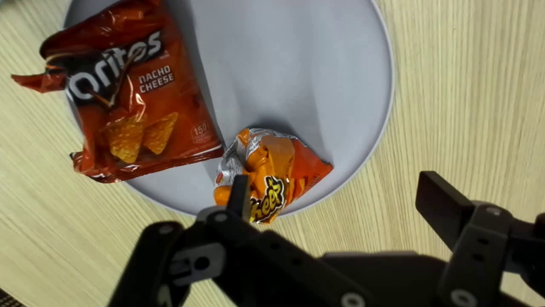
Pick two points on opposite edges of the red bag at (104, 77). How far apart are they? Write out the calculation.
Physical size ≈ 12.2 cm
Edge pixels: (84, 21), (140, 176)
Apparent size = √((140 − 84)² + (176 − 21)²) = 165 px
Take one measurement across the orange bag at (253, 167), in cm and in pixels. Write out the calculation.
Physical size ≈ 7.5 cm
Edge pixels: (228, 148), (295, 200)
Apparent size = √((295 − 228)² + (200 − 148)²) = 85 px
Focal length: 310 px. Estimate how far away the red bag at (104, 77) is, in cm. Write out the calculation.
Depth = focal length × physical size ÷ apparent size = 310 × 12.2 ÷ 165 = 22.9 cm
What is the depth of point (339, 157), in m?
0.30
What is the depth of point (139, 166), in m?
0.25
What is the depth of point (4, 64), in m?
0.25
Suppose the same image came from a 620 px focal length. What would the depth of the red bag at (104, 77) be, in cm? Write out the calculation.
Depth = focal length × physical size ÷ apparent size = 620 × 12.2 ÷ 165 = 45.8 cm
